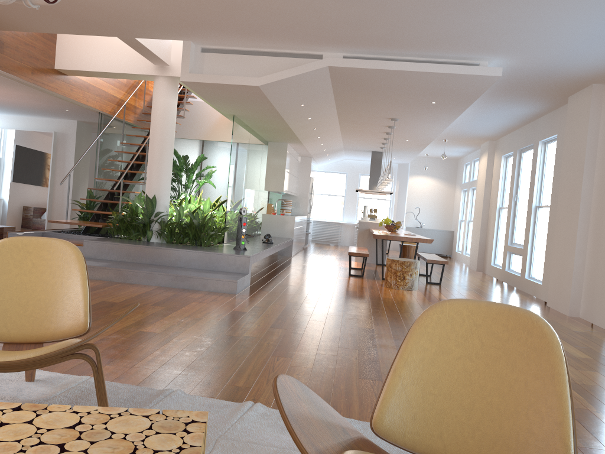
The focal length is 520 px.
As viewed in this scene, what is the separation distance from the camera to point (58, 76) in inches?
282

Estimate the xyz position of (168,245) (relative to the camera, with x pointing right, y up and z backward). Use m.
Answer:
(-1.72, -0.23, -6.74)

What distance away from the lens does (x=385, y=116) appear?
8.18 metres

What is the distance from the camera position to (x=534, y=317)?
5.31 ft

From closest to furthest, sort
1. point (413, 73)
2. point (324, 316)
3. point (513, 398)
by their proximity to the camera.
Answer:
point (513, 398)
point (324, 316)
point (413, 73)

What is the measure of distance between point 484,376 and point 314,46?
463 cm

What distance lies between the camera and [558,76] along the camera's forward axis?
231 inches

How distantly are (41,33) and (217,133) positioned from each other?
15.7 feet

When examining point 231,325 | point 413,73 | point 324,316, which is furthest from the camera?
point 413,73

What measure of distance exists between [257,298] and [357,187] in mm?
10303

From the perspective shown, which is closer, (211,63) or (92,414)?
(92,414)

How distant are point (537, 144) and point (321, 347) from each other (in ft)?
19.6

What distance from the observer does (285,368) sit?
322 cm

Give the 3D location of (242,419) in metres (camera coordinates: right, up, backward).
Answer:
(-0.27, -0.87, -2.38)

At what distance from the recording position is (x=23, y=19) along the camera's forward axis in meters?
5.50

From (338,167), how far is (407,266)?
871cm

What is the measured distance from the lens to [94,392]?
2.56 meters

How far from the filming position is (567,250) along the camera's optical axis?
20.8 ft

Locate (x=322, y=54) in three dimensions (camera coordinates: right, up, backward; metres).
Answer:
(0.22, 1.89, -5.73)

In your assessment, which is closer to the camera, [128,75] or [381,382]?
[381,382]

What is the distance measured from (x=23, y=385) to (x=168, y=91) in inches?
201

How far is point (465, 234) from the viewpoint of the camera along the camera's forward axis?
12.8m
